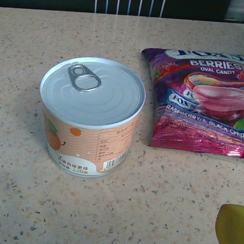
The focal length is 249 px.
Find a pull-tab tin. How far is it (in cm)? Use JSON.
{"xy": [93, 115], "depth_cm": 16.3}
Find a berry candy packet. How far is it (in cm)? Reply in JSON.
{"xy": [222, 104], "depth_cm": 23.3}
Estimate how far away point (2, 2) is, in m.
0.42
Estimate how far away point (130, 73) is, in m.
0.19
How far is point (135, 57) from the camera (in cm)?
32.6
